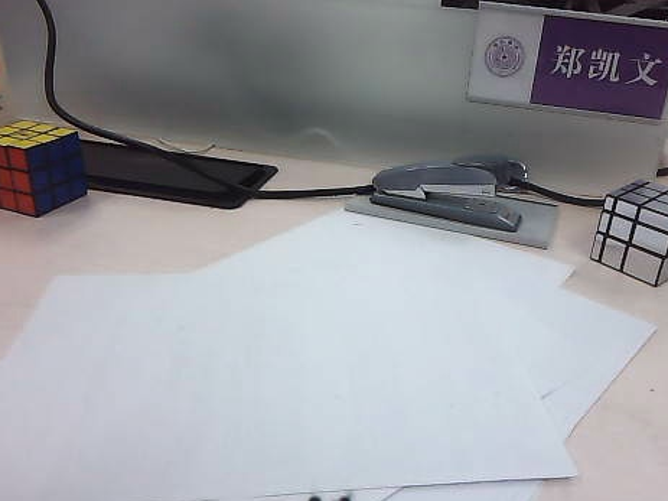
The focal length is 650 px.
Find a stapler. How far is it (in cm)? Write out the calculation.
Position in the image: (456, 191)
Edges: (444, 218), (453, 161)
Apparent size = sqrt((453 - 444)^2 + (218 - 161)^2) = 58 px
Actual size ≈ 5.0 cm
Depth = focal length * actual size / apparent size = 650 * 5.0 / 58 = 56.0 cm
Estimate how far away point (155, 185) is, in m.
0.596
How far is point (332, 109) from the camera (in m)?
0.681
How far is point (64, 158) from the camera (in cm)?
54.8
